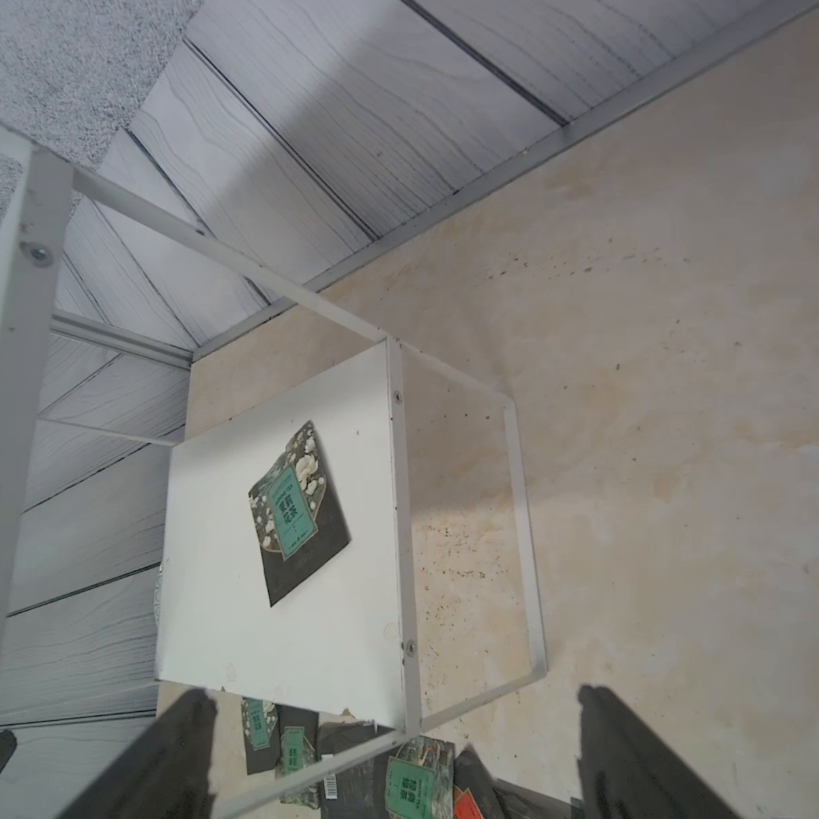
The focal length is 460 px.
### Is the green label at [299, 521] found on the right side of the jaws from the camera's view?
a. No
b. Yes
a.

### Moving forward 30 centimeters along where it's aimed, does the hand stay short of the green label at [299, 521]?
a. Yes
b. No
b.

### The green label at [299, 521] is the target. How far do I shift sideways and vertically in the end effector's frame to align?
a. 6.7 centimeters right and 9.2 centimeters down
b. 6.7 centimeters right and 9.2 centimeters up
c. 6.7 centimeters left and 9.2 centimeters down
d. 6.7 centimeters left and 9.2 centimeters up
c.

